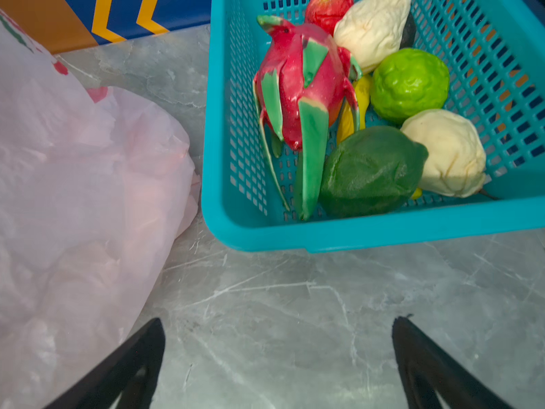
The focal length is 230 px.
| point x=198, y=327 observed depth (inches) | 8.7 |
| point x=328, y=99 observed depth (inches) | 8.1 |
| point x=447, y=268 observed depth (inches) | 8.3 |
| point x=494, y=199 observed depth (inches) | 7.5 |
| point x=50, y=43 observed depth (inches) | 16.6 |
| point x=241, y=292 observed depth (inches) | 8.9 |
